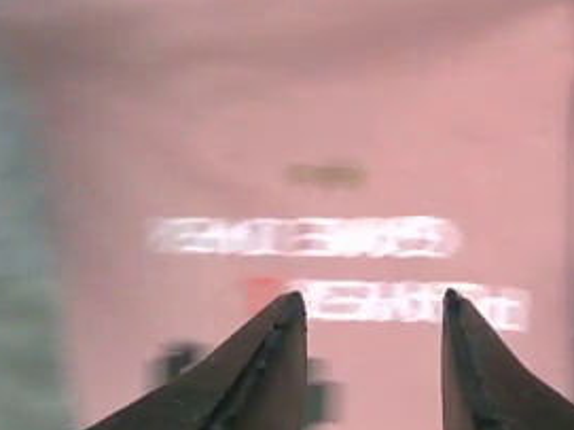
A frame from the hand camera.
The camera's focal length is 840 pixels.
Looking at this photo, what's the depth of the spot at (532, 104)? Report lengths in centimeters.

About 24.3 cm

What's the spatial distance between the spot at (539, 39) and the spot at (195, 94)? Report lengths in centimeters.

About 12.5 cm

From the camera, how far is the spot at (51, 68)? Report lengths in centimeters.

About 33.8 cm

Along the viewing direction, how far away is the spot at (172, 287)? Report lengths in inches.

About 12.7 in

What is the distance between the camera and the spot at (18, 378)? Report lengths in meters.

About 0.428 m

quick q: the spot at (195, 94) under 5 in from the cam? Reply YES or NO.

NO

